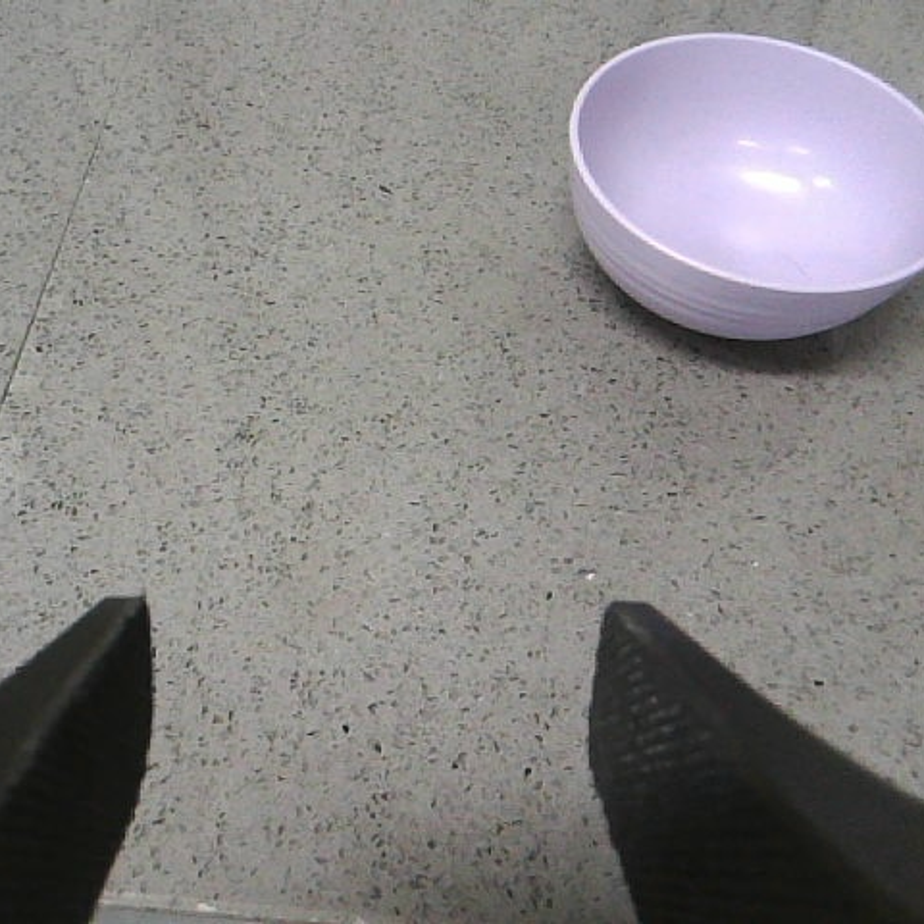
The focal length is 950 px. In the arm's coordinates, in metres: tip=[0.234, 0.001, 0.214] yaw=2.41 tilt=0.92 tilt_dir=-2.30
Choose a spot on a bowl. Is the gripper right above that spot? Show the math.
Bowl: pixel (767, 183)
Spot straight below the gripper: (362, 855)
Error right in the image ~ 0.155 m
Error up in the image ~ 0.247 m
Image right, in the arm's axes = (cos(yaw), sin(yaw)) = (cos(2.41), sin(2.41)) = (-0.744, 0.668)
Image up, in the arm's axes = (-sin(yaw), cos(yaw)) = (-0.668, -0.744)
Move = error right * image right + error up * image up = 0.155 * (-0.744, 0.668) + 0.247 * (-0.668, -0.744) = (-0.280, -0.080) m
Goal = tip + move = (0.234, 0.001) + (-0.280, -0.080) = (-0.046, -0.079) m
Distance to move = sqrt((-0.280)**2 + (-0.080)**2) = 0.291 m
Lined up (within 0.02 m)? 0.291 >= 0.02, so no
